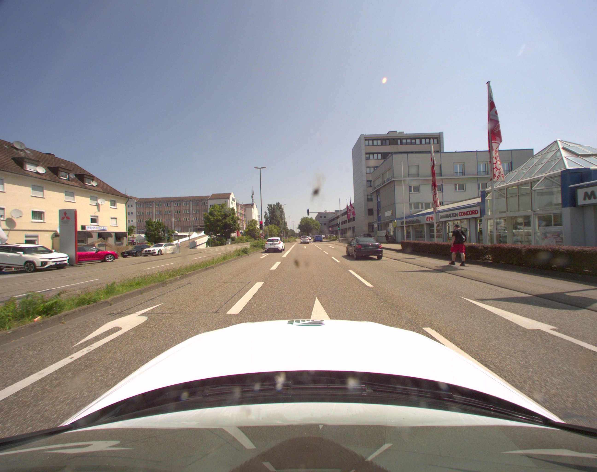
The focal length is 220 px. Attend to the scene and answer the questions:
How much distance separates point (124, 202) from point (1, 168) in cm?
1534

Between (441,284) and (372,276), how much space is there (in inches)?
88.0

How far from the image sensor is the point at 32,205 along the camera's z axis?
2508 centimetres

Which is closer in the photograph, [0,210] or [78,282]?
[78,282]

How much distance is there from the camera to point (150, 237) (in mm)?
51064

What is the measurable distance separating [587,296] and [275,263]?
10.8 meters

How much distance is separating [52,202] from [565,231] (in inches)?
1867

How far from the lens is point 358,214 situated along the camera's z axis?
57.8 meters

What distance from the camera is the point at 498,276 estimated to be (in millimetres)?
7225

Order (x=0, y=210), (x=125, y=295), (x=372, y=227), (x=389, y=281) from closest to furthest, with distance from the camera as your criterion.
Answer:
(x=125, y=295)
(x=389, y=281)
(x=0, y=210)
(x=372, y=227)

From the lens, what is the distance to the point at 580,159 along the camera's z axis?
13154mm

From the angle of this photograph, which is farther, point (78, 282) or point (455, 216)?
point (455, 216)

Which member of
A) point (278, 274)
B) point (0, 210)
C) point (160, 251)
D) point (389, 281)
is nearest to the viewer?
point (389, 281)

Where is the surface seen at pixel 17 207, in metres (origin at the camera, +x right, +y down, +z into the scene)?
(-30.35, -2.79, 23.75)

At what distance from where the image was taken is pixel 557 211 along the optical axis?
41.7 ft

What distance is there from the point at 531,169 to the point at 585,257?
12.6 meters

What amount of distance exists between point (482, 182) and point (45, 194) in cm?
6028

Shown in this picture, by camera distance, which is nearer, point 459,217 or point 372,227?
point 459,217

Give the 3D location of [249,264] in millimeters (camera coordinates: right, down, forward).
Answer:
(-2907, 1642, 12260)

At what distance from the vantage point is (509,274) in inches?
290

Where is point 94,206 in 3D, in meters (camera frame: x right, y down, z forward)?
(-30.24, -4.09, 32.45)

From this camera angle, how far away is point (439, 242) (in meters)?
13.5

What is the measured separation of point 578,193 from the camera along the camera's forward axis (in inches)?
467
